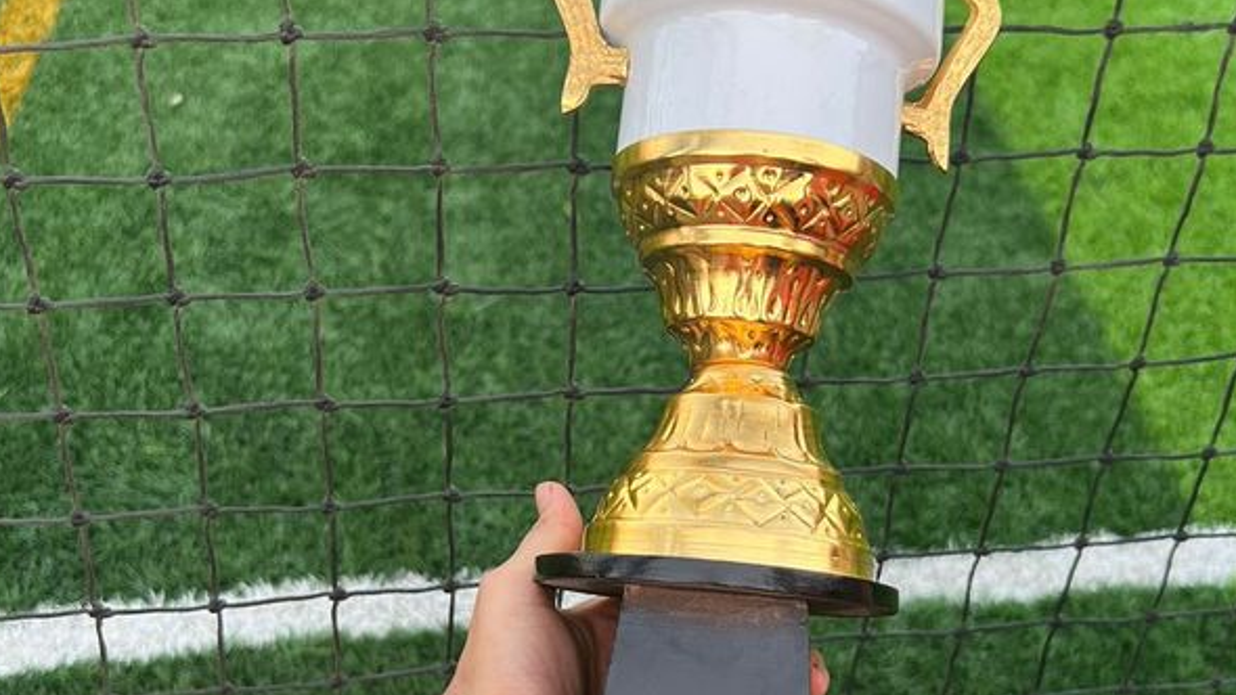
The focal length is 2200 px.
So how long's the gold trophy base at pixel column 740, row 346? Roughly 0.14 metres
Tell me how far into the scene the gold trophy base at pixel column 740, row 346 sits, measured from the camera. Roughly 0.72 metres
